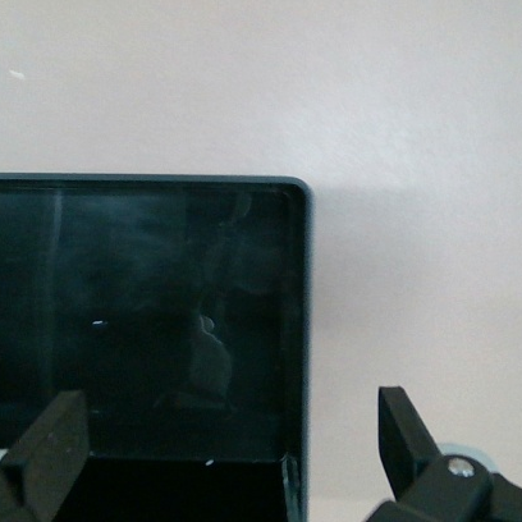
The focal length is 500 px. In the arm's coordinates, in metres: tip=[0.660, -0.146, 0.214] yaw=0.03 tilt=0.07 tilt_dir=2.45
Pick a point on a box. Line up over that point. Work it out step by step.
Box: at (150, 294)
Spot straight below the gripper: (263, 274)
Error right in the image ≈ -0.089 m
Error up in the image ≈ -0.015 m
Image right, in the arm's axes = (cos(yaw), sin(yaw)) = (cos(0.03), sin(0.03)) = (1.000, 0.030)
Image up, in the arm's axes = (-sin(yaw), cos(yaw)) = (-0.030, 1.000)
Move = error right × image right + error up × image up = -0.089 × (1.000, 0.030) + (-0.015) × (-0.030, 1.000) = (-0.089, -0.018) m
Target = tip + move = (0.660, -0.146) + (-0.089, -0.018) = (0.571, -0.164) m
Length of the move = √((-0.089)² + (-0.018)²) = 0.091 m
Already lined up (within 0.02 m)? 0.091 ≥ 0.02, so no
